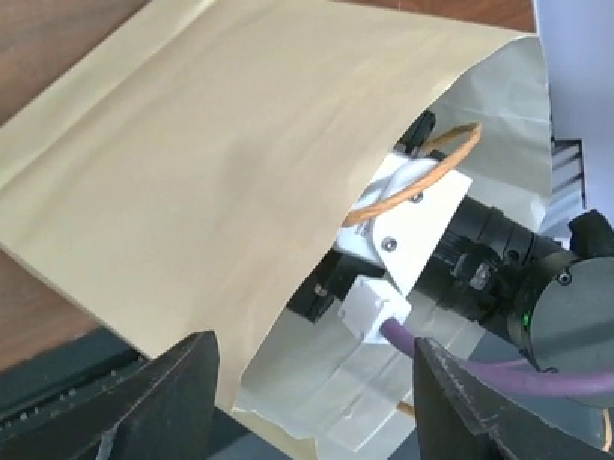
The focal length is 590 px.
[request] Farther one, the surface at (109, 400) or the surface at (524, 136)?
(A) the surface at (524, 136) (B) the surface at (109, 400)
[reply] A
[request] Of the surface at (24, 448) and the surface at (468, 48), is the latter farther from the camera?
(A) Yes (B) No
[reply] A
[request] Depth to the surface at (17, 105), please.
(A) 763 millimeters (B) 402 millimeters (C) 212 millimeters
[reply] B
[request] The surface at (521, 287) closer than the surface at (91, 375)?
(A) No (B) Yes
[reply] B
